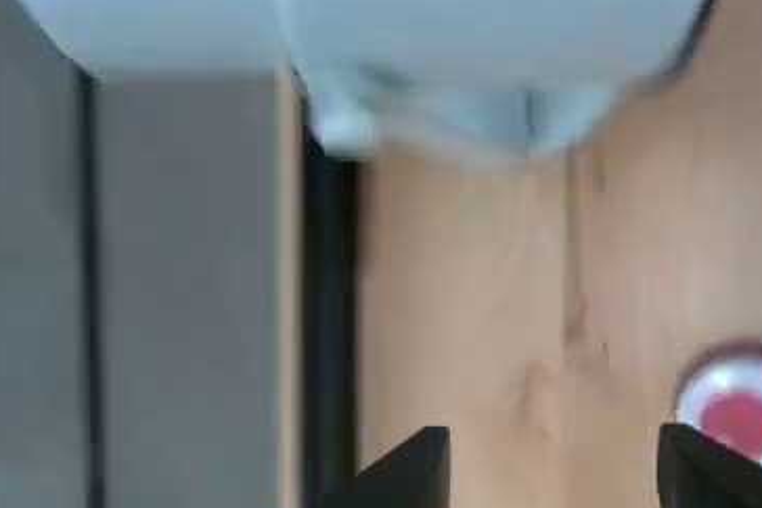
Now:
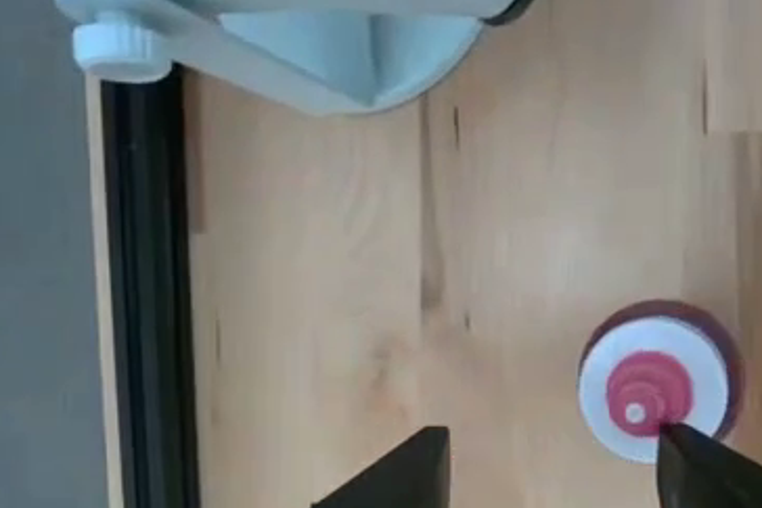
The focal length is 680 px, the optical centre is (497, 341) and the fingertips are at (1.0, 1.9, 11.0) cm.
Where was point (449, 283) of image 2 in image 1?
[590, 317]
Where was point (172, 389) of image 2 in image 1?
[342, 414]
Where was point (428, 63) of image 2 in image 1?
[579, 122]
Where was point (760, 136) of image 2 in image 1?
out of view
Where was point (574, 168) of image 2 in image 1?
[710, 212]
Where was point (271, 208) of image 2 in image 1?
[432, 250]
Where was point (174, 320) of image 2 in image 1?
[346, 352]
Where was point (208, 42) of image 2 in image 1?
[404, 117]
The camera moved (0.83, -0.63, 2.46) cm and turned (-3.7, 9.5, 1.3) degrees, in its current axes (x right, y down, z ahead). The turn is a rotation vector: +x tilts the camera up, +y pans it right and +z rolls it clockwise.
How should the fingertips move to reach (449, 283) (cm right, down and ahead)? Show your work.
Same point in image 1: (590, 317)
Lens distortion: small
Corrected for the turn = (590, 317) rotated by (3.7, -9.5, -1.3) degrees = (476, 272)
Shift in x = 476 - 449 = 27 px
Pixels from centre = 476 - 497 = -21 px
Depth = (focal length × move right - pixels from centre × move ahead) / shift = (680 × 0.83 - (-21) × 2.46) / 27 = (564.4 - (-51.66)) / 27 = 616.06 / 27 = 22.8 cm
Right of the camera = (x - centre x) × depth / focal length = (449 - 497) × 22.8 / 680 = -1.6 cm
Down from the camera = (y - centre y) × depth / focal length = (283 - 341) × 22.8 / 680 = -1.9 cm
Offset = (right, down, depth) - fingertips = (-1.6, -1.9, 22.8) - (1.0, 1.9, 11.0) = (-2.6, -3.8, 11.8) cm
Is that point where the fingertips would close? no
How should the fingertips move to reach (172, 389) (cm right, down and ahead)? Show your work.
Same point in image 1: (342, 414)
Lens distortion: small
Corrected for the turn = (342, 414) rotated by (3.7, -9.5, -1.3) degrees = (220, 377)
Shift in x = 220 - 172 = 48 px
Pixels from centre = 220 - 497 = -277 px
Depth = (focal length × move right - pixels from centre × move ahead) / shift = (680 × 0.83 - (-277) × 2.46) / 48 = (564.4 - (-681.42)) / 48 = 1245.82 / 48 = 26.0 cm
Right of the camera = (x - centre x) × depth / focal length = (172 - 497) × 26.0 / 680 = -12.4 cm
Down from the camera = (y - centre y) × depth / focal length = (389 - 341) × 26.0 / 680 = 1.8 cm
Offset = (right, down, depth) - fingertips = (-12.4, 1.8, 26.0) - (1.0, 1.9, 11.0) = (-13.4, -0.1, 15.0) cm
Is that point where the fingertips would close? no
